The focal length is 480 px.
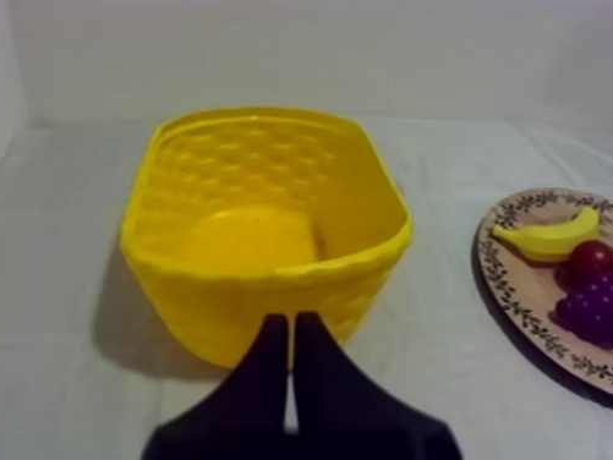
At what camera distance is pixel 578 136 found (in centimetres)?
73.7

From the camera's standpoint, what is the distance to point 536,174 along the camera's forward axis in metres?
0.613

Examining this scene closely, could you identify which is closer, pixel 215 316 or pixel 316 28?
pixel 215 316

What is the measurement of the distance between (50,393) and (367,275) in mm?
250

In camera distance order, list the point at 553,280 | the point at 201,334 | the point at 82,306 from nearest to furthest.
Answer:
1. the point at 201,334
2. the point at 82,306
3. the point at 553,280

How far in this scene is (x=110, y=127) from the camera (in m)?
0.658

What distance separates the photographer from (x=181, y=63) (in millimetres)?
640

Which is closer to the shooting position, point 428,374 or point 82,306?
point 428,374

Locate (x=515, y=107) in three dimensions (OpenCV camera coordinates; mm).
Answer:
(360, -210, 736)

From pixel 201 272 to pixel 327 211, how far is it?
23.5 cm

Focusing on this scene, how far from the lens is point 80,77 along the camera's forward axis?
0.627 m

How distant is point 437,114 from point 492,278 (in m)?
0.386

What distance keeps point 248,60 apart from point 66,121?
303mm

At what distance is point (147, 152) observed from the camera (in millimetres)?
372

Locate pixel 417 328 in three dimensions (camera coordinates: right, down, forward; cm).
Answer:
(9.4, 8.2, 38.5)

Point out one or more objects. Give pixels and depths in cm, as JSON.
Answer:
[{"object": "yellow basket", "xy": [235, 306], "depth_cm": 27.3}]

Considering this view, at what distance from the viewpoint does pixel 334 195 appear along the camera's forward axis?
18.42 inches

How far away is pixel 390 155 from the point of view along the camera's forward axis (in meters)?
0.621
